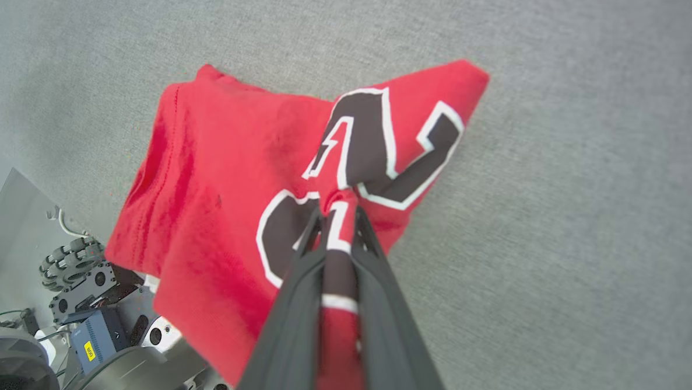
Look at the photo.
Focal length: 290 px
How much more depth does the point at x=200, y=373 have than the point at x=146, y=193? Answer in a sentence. The depth of the point at x=200, y=373 minus the depth of the point at x=146, y=193 comes out to 21.6 centimeters.
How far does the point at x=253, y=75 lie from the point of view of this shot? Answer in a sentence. The range from the camera to the point at x=253, y=75 is 21.8 centimeters.
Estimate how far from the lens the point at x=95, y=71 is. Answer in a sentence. Seen from the camera, the point at x=95, y=71 lies at a depth of 25.9 centimeters.
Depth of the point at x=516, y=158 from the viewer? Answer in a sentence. The point at x=516, y=158 lies at roughly 17.6 centimeters from the camera.
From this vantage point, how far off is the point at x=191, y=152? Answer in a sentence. From where the picture was taken, the point at x=191, y=152 is about 19.4 centimeters away.
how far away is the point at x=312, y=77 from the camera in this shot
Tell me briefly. The depth of the point at x=312, y=77 is 20.8 centimeters.
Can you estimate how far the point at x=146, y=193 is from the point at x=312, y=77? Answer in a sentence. The distance of the point at x=312, y=77 from the point at x=146, y=193 is about 14.7 centimeters.
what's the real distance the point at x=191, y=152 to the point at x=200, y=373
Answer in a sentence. The distance of the point at x=191, y=152 from the point at x=200, y=373 is about 39.2 centimeters.
